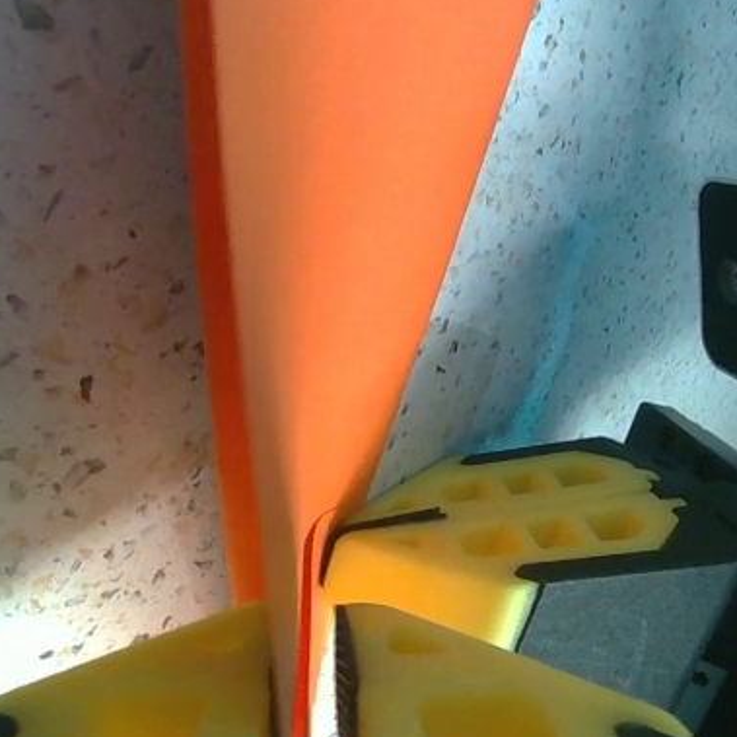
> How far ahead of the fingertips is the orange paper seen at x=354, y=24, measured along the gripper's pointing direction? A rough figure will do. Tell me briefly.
4 cm.
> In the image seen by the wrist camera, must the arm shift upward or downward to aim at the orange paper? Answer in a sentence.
Shift up, then it points at the orange paper.
